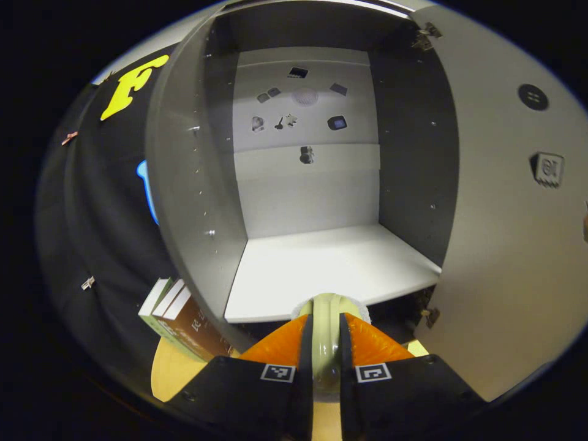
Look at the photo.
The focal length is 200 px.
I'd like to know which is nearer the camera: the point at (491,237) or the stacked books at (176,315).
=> The point at (491,237)
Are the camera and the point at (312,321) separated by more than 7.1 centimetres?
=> Yes
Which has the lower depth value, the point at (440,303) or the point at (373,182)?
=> The point at (440,303)
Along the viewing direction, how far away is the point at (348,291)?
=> Roughly 25.9 centimetres
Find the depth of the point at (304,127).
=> Roughly 41.9 centimetres
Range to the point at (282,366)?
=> Roughly 6.3 centimetres
